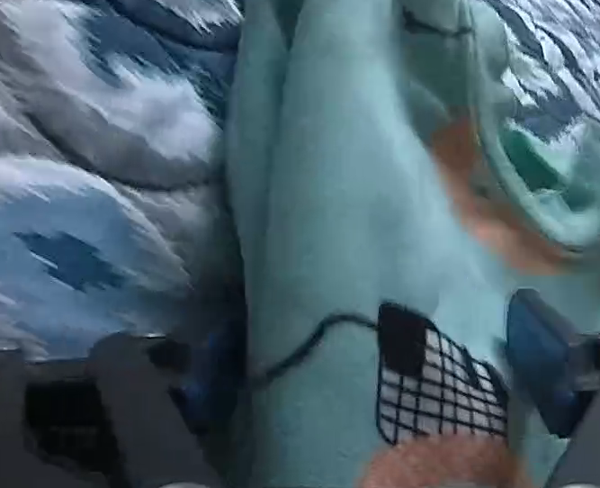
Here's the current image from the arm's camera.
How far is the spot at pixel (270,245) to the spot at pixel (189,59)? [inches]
2.6 in
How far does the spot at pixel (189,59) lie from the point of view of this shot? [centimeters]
17.5 cm
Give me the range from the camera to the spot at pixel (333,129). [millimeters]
145 mm
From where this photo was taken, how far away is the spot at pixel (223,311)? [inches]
6.1 in
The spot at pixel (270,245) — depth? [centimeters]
13.9 cm
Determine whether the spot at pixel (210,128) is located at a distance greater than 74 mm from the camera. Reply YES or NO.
YES
